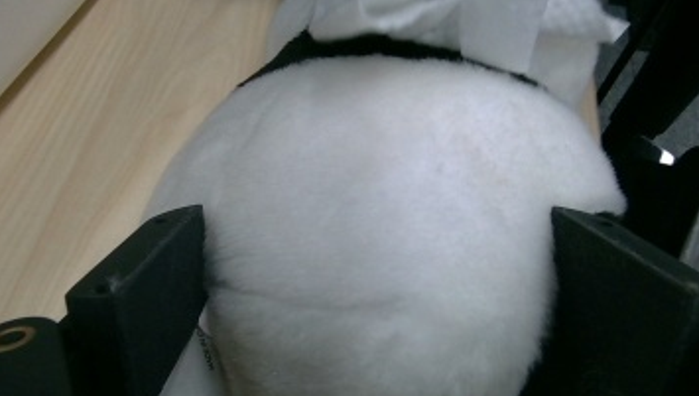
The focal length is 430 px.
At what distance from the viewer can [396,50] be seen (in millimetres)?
132

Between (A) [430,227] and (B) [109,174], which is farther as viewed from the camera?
(B) [109,174]

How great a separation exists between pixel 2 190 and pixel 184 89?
0.107 meters

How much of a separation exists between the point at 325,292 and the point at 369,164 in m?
0.039

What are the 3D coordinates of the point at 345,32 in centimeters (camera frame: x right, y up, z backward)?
(-0.1, 4.9, -12.7)

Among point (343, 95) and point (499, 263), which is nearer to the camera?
point (499, 263)

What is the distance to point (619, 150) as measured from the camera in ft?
1.580

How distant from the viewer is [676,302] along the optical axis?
64 mm

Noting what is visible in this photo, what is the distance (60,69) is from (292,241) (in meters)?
0.239

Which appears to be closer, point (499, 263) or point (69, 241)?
point (499, 263)

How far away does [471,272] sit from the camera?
0.087m

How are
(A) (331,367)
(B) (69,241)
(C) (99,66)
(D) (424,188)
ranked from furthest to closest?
(C) (99,66) > (B) (69,241) > (D) (424,188) > (A) (331,367)

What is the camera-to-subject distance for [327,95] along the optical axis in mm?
125

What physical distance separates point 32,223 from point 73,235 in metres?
0.022

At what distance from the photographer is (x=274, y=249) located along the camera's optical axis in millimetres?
90

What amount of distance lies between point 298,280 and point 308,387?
21mm

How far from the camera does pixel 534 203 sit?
96mm

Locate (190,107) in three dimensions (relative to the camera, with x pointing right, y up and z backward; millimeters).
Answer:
(-92, 52, -243)

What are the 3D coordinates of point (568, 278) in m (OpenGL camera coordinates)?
(0.045, -0.017, -0.090)

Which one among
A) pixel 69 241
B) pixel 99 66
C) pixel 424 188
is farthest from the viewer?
pixel 99 66

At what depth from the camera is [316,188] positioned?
9.4 centimetres

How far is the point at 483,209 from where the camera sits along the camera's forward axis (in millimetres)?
92

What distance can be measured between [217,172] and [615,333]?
9.0 cm
